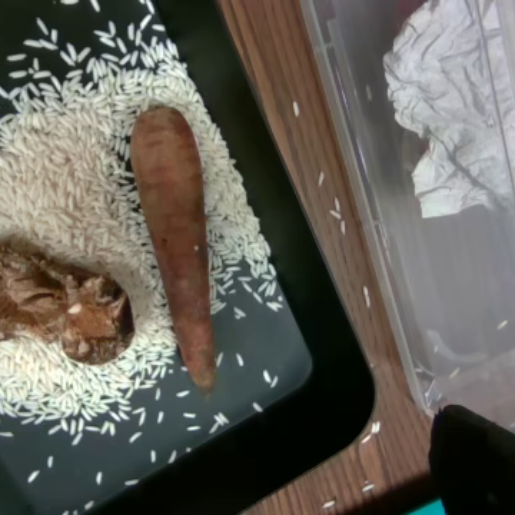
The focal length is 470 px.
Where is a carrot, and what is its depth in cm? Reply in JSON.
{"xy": [163, 149], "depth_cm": 17.3}
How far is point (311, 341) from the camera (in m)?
0.23
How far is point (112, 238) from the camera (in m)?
0.19
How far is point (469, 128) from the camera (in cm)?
18.5
